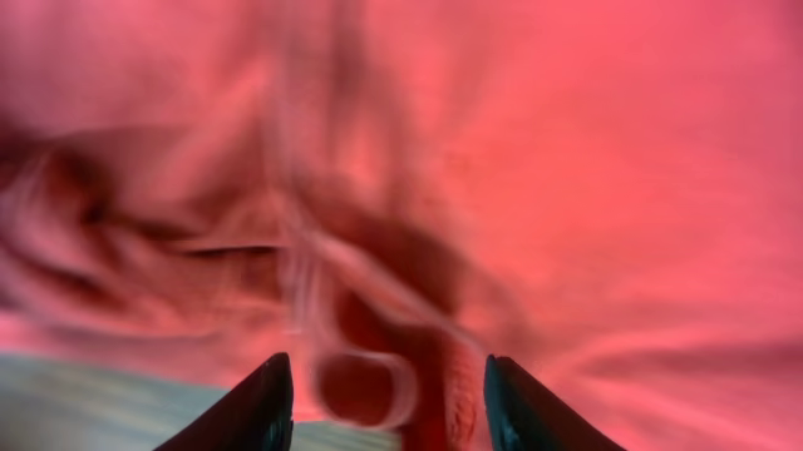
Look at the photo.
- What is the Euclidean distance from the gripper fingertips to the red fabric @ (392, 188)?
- 0.054 m
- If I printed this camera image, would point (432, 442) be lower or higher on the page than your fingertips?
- lower
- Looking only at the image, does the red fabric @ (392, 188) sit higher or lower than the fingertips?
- higher
